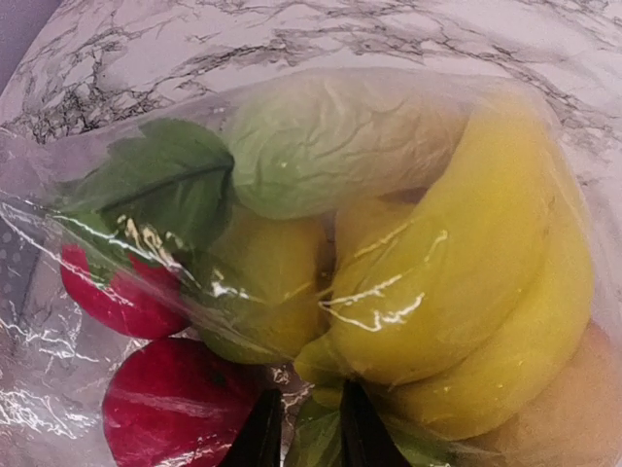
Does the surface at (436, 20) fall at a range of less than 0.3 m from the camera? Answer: yes
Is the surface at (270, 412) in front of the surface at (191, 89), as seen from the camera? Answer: yes
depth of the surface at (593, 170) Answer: 0.148 m
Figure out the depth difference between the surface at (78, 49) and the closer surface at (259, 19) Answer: 0.075 m
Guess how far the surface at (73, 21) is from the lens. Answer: 0.347 m
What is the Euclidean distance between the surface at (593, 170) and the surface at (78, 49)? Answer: 0.522 m
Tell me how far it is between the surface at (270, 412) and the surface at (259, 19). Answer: 0.271 m
